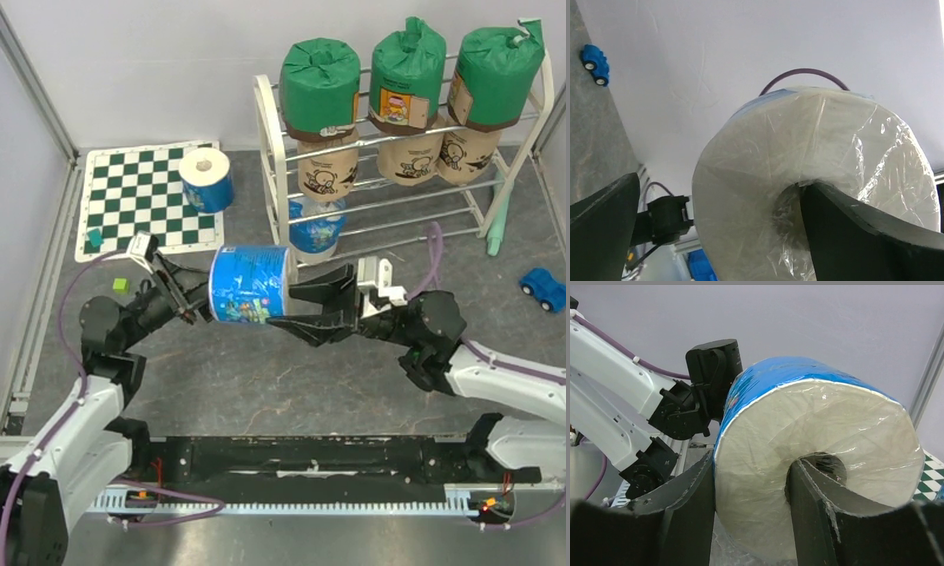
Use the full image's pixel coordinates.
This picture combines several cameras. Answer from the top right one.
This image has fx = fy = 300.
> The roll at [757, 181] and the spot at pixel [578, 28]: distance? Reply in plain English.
~72 cm
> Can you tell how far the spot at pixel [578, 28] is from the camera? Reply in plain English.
That's 65 cm.
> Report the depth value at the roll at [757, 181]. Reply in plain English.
I'd say 13 cm.
